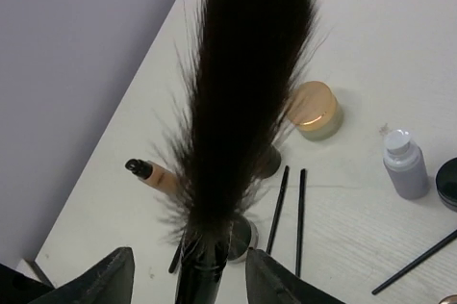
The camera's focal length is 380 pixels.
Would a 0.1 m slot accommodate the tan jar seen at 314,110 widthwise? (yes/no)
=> Yes.
